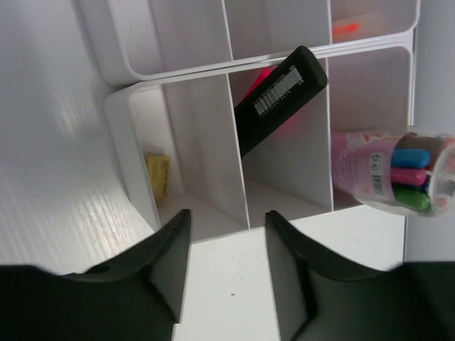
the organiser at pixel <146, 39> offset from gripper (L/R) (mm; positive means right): -58
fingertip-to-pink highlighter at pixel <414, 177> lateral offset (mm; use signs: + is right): +91
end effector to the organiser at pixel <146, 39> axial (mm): 124
